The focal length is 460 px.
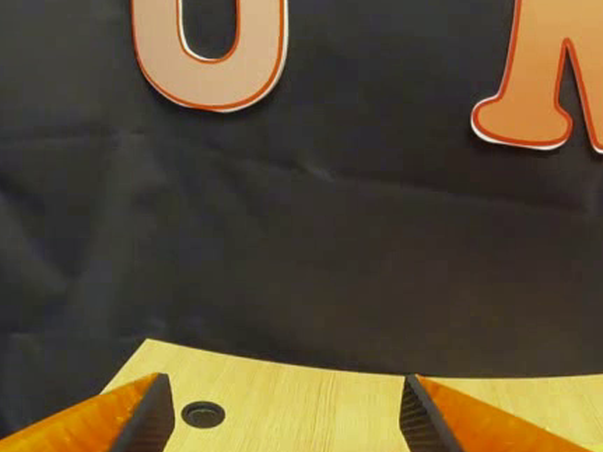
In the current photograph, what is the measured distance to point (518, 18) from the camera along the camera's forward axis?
0.399 metres

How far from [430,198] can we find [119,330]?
0.554 metres

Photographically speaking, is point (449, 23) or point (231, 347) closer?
point (449, 23)

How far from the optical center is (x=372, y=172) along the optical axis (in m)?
0.528

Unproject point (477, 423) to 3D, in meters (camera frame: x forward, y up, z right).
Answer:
(0.115, -0.068, 0.052)

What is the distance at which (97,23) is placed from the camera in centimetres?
53.9

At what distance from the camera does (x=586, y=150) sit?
43.7 cm

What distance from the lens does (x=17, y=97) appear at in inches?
21.05

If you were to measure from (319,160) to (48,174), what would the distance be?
1.332 ft

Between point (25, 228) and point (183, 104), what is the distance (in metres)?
0.342

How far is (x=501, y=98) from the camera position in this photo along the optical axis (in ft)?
1.458

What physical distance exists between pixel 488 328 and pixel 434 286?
0.379 ft

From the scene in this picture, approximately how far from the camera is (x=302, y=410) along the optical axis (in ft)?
1.758

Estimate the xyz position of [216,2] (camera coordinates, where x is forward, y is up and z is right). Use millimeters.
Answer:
(494, 320, -108)

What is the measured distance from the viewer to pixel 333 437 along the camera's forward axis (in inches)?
19.29

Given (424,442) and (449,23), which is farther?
(449,23)

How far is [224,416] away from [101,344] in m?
0.312

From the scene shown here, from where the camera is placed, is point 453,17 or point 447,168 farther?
point 447,168

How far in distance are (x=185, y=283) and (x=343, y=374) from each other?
281 mm

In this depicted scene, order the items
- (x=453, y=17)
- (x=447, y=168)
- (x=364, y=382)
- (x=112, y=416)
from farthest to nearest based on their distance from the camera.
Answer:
(x=364, y=382), (x=447, y=168), (x=453, y=17), (x=112, y=416)

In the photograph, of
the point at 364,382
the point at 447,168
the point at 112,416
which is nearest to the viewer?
the point at 112,416

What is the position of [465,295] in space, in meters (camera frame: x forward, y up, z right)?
(0.571, -0.110, 0.220)

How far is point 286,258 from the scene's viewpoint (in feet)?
1.988
